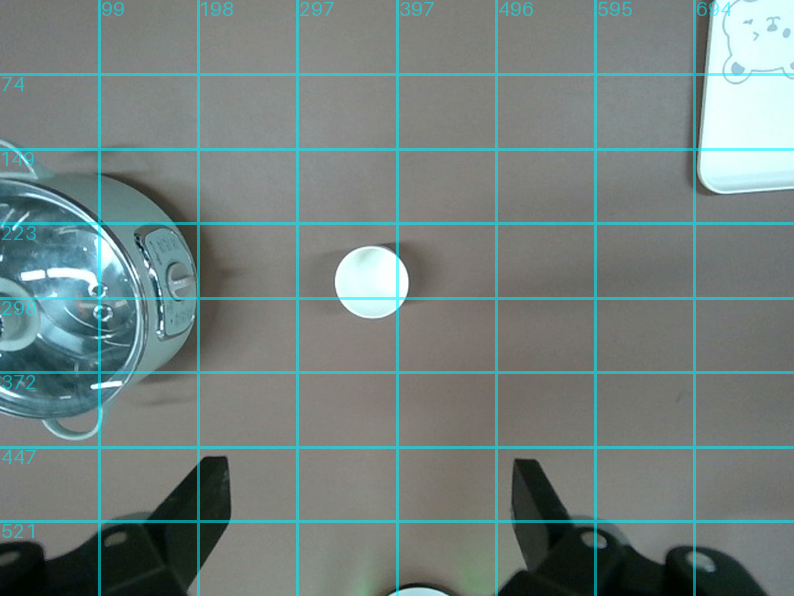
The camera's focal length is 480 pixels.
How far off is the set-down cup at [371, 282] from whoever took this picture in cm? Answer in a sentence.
The range from the camera to the set-down cup at [371, 282] is 50.7 centimeters.
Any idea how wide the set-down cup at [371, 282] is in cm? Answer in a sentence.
The set-down cup at [371, 282] measures 7.9 centimeters across.
